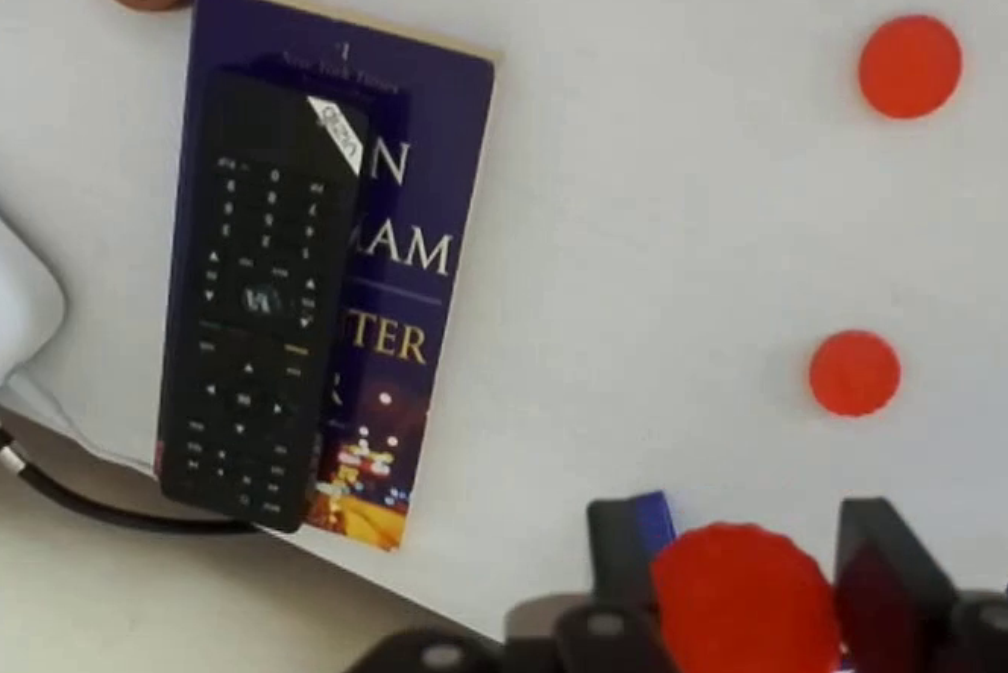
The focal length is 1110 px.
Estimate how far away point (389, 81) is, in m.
0.369
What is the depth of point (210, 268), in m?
0.380
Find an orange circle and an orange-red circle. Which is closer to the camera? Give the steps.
Orange circle: at (913, 53), depth ≈ 35.5 cm
Orange-red circle: at (744, 593), depth ≈ 16.5 cm
Compare the depths: 16.5 < 35.5
Answer: orange-red circle
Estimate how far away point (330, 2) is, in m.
0.383
